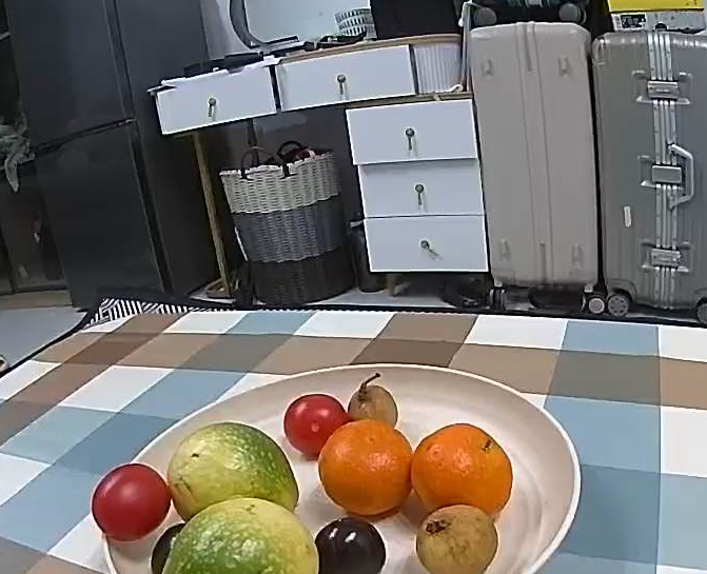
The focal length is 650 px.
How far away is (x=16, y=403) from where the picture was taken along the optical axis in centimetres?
44.7

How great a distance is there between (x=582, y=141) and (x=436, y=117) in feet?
1.228

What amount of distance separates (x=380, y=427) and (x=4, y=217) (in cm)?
269.3

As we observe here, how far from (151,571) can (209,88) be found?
179.1 cm

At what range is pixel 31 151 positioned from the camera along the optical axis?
2.287 m

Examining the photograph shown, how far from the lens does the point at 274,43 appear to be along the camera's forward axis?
2163 mm

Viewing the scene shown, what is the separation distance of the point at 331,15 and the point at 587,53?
0.949 metres

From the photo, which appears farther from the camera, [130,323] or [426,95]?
[426,95]

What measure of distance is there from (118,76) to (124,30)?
0.163 meters

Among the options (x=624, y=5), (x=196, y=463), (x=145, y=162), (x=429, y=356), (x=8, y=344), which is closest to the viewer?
(x=196, y=463)

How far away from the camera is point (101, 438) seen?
37.0 cm

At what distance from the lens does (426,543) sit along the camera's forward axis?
211 millimetres

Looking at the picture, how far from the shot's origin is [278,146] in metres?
2.290

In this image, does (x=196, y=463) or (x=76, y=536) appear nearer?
(x=196, y=463)

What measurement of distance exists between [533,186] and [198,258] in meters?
1.182

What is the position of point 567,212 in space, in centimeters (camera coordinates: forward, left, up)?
(159.9, -54.3, 20.8)

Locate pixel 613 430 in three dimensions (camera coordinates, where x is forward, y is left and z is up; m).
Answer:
(0.304, -0.133, -0.068)

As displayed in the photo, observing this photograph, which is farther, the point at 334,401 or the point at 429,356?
the point at 429,356

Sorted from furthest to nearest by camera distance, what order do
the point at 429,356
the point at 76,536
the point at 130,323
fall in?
the point at 130,323 > the point at 429,356 > the point at 76,536

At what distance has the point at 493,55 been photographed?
1537mm

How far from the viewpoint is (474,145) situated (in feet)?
5.365

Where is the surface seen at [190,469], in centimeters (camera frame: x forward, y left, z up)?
(23.5, 6.3, -6.8)

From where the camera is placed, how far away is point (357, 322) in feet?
1.606
